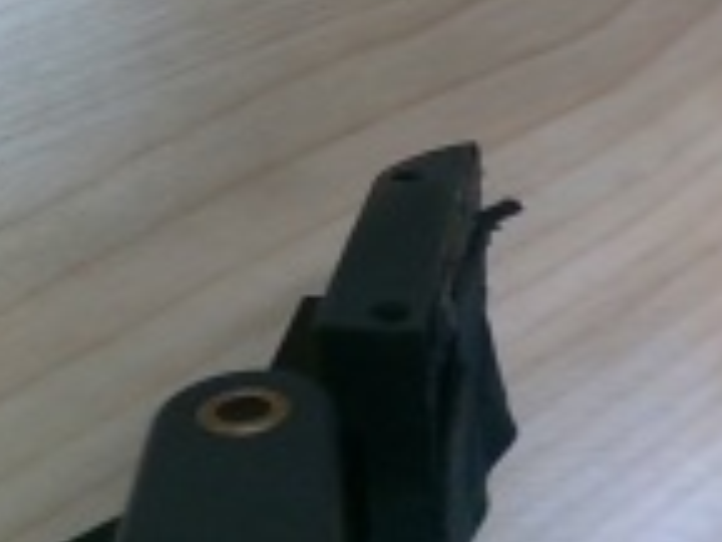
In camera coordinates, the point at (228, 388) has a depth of eight centimetres.
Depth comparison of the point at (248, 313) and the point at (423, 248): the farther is the point at (248, 313).
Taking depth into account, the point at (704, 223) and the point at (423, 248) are eight centimetres apart.
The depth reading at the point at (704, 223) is sixteen centimetres.
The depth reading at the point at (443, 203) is ten centimetres.
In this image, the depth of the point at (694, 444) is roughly sixteen centimetres.
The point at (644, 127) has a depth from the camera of sixteen centimetres.
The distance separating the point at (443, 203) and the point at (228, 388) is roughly three centimetres.
